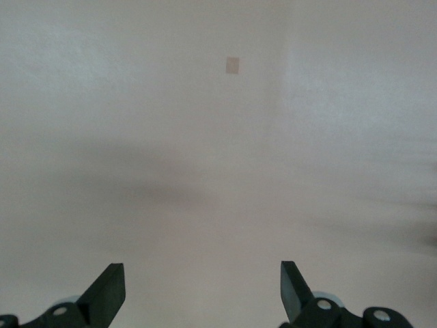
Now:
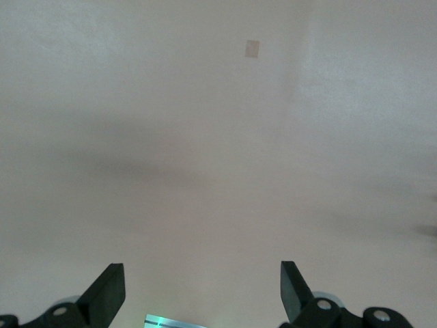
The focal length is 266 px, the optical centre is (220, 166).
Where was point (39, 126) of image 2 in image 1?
[27, 150]
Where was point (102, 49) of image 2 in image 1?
[87, 73]
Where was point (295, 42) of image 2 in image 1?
[275, 56]
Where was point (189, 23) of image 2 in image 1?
[170, 44]
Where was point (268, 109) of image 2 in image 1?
[252, 123]
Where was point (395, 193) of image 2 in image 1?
[388, 202]
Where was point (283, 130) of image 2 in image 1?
[269, 144]
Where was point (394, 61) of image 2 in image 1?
[374, 69]
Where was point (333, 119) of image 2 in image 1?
[318, 130]
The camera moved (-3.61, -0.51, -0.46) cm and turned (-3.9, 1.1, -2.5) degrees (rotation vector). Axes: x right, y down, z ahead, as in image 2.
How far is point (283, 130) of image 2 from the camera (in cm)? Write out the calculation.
Match in image 1: (269, 144)
Lens distortion: small
Without the rotation = (269, 144) rotated by (3.9, -1.1, 2.5) degrees = (265, 128)
Parallax in x = 265 - 283 = -18 px
Pixels from centre = 265 - 220 = 45 px
Depth = (focal length * move right - pixels from centre * move ahead) / parallax = (266 * (-3.61) - 45 * (-0.46)) / (-18) = (-960.26 - (-20.7)) / (-18) = -939.56 / (-18) = 52.2 cm
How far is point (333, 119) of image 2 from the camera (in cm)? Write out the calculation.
Match in image 1: (318, 130)
Lens distortion: small
Without the rotation = (318, 130) rotated by (3.9, -1.1, 2.5) degrees = (315, 116)
Parallax in x = 315 - 333 = -18 px
Pixels from centre = 315 - 220 = 95 px
Depth = (focal length * move right - pixels from centre * move ahead) / parallax = (266 * (-3.61) - 95 * (-0.46)) / (-18) = (-960.26 - (-43.7)) / (-18) = -916.56 / (-18) = 50.9 cm
